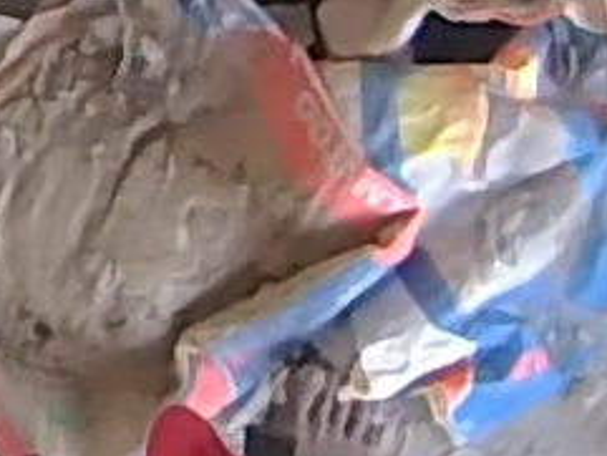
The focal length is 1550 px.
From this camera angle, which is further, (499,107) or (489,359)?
(489,359)

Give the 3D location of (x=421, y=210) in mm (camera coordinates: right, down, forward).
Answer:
(103, -16, 1359)

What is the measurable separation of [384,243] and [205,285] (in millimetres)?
163

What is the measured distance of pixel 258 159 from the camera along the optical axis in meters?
1.330

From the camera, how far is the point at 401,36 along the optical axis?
4.336ft

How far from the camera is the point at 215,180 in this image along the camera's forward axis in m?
1.338

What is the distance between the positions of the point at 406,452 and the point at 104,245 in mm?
361

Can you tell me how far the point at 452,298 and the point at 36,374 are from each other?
1.230ft

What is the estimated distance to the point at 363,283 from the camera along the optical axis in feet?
4.501

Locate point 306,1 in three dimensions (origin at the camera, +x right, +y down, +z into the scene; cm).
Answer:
(0.2, -20.4, 138.8)

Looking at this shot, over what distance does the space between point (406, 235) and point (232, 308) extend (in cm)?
16.7

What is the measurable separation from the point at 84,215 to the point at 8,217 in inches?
2.62

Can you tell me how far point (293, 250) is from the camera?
135.4cm

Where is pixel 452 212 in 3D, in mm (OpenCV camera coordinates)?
(131, -13, 1369)

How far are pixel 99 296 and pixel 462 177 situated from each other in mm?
335

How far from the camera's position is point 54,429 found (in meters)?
1.339

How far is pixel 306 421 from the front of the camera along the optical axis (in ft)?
4.866

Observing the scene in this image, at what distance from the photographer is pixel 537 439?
1528 mm

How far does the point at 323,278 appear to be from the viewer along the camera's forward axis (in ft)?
4.497
